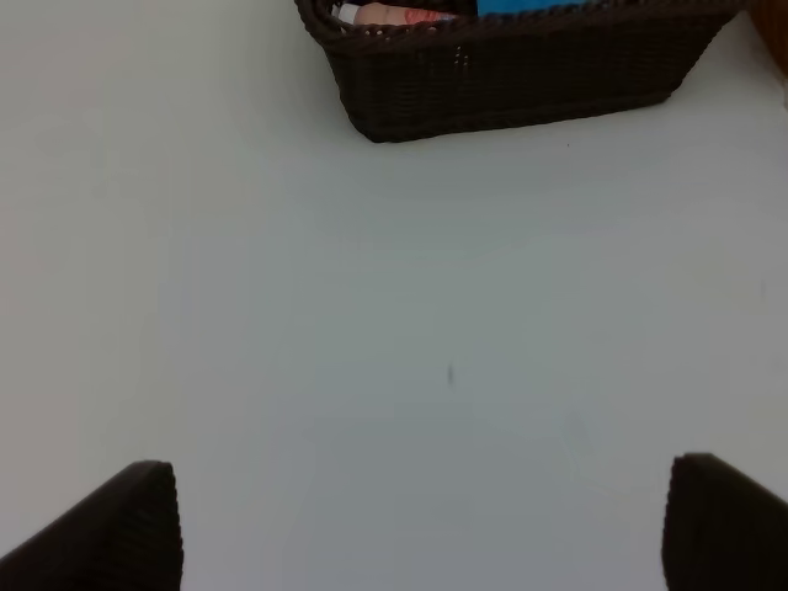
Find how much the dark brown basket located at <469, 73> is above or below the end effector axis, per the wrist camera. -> up 35 millimeters
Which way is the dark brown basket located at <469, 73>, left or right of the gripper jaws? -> right
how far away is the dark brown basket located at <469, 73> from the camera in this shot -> 357 millimeters
